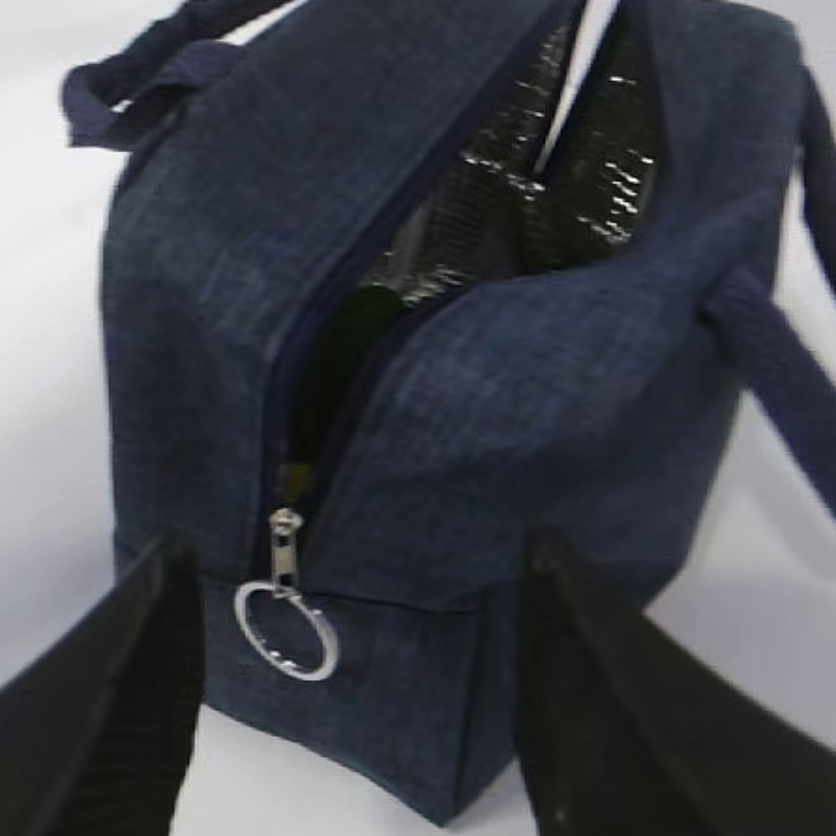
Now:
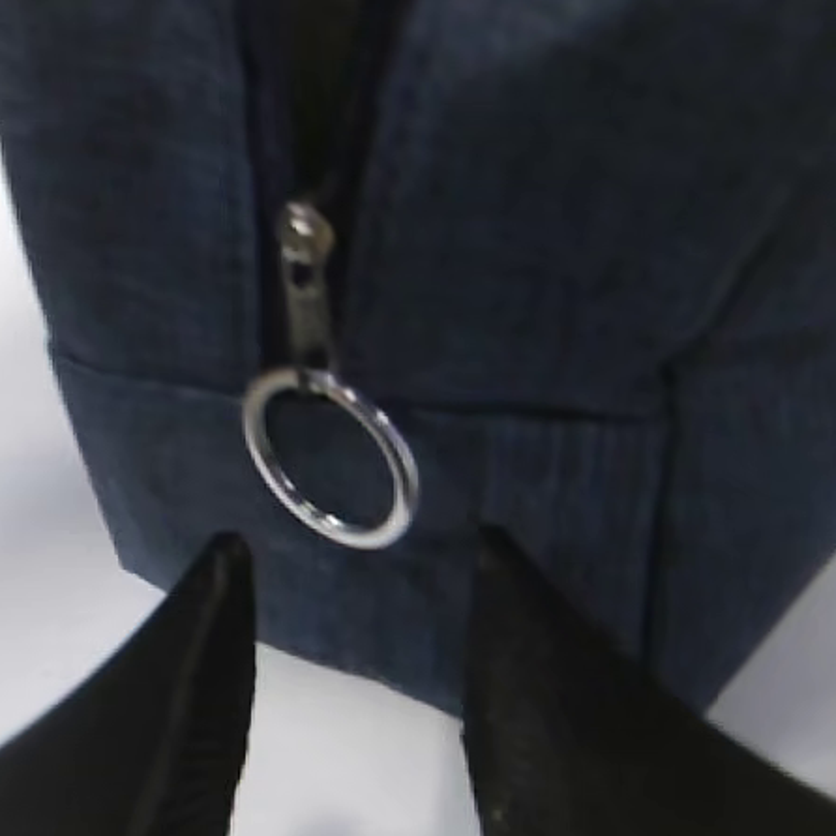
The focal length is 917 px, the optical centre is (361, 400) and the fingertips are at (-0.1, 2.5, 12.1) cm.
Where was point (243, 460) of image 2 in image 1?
[230, 617]
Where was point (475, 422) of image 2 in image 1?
[374, 608]
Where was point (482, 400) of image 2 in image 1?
[378, 599]
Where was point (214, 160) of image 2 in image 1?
[240, 477]
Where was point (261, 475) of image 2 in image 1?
[241, 628]
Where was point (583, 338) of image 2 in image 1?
[432, 580]
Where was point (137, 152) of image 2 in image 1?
[195, 466]
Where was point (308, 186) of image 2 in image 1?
[290, 498]
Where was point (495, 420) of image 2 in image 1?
[385, 608]
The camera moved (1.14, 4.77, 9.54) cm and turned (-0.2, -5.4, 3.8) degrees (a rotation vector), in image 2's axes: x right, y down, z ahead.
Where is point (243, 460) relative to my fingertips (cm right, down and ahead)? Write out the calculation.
In image 1: (230, 617)
Lens distortion: small
Corrected for the turn = (230, 617) rotated by (0.2, 5.4, -3.8) degrees = (332, 617)
Parallax in y = 617 - 460 = 157 px
Pixels from centre = 617 - 400 = 217 px
Depth = (focal length * move down - pixels from centre * move ahead) / parallax = (917 * 4.77 - 217 * 9.54) / 157 = (4374.09 - 2070.18) / 157 = 2303.91 / 157 = 14.7 cm
Right of the camera = (x - centre x) * depth / focal length = (243 - 361) * 14.7 / 917 = -1.9 cm
Down from the camera = (y - centre y) * depth / focal length = (460 - 400) * 14.7 / 917 = 1.0 cm
Offset = (right, down, depth) - fingertips = (-1.9, 1.0, 14.7) - (-0.1, 2.5, 12.1) = (-1.8, -1.5, 2.6) cm
Between the fingers? no
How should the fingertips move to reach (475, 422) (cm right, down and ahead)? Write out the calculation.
In image 1: (374, 608)
Lens distortion: small
Corrected for the turn = (374, 608) rotated by (0.2, 5.4, -3.8) degrees = (474, 602)
Parallax in y = 602 - 422 = 180 px
Pixels from centre = 602 - 400 = 202 px
Depth = (focal length * move down - pixels from centre * move ahead) / parallax = (917 * 4.77 - 202 * 9.54) / 180 = (4374.09 - 1927.08) / 180 = 2447.01 / 180 = 13.6 cm
Right of the camera = (x - centre x) * depth / focal length = (475 - 361) * 13.6 / 917 = 1.7 cm
Down from the camera = (y - centre y) * depth / focal length = (422 - 400) * 13.6 / 917 = 0.3 cm
Offset = (right, down, depth) - fingertips = (1.7, 0.3, 13.6) - (-0.1, 2.5, 12.1) = (1.8, -2.2, 1.5) cm
Between the fingers? no
